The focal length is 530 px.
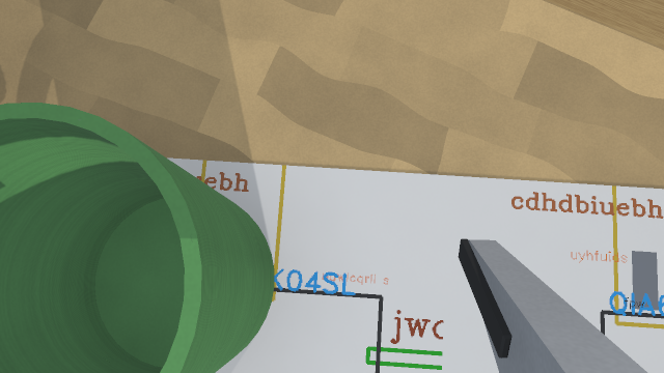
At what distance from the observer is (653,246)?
19.1 centimetres

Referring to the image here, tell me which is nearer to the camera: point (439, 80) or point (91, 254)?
point (91, 254)

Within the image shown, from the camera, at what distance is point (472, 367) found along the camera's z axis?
185 millimetres

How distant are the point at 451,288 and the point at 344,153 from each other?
0.063m

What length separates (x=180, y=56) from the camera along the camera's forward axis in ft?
0.679

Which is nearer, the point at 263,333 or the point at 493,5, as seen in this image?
the point at 263,333

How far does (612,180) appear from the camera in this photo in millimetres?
196

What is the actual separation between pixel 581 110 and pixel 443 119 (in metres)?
0.053

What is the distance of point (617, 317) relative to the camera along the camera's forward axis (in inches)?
7.37

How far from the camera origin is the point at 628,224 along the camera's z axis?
0.193 meters

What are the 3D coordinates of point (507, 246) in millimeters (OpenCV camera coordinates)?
(64, 22, 192)

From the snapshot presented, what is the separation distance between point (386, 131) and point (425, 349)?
0.267ft

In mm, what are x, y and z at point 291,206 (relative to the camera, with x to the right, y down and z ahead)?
(-15, 8, 196)

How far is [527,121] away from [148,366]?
164 millimetres

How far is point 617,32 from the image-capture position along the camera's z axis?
0.206 metres

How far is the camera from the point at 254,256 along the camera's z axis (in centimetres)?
15.2
